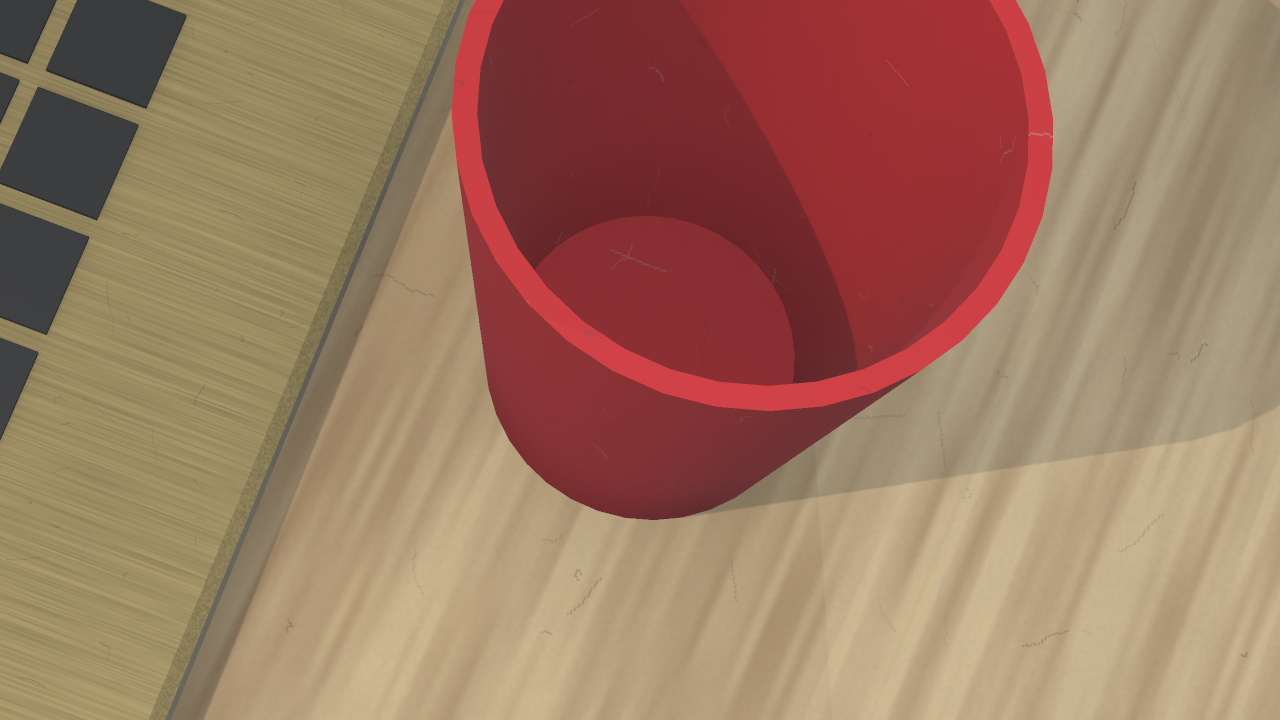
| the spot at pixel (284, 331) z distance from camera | 42 cm |
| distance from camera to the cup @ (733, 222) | 44 cm |
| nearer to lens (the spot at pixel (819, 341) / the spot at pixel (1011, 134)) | The spot at pixel (1011, 134) |
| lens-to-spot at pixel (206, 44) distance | 44 cm |
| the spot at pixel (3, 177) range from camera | 43 cm |
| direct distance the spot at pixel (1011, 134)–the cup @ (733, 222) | 10 cm |
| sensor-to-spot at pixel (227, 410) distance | 42 cm |
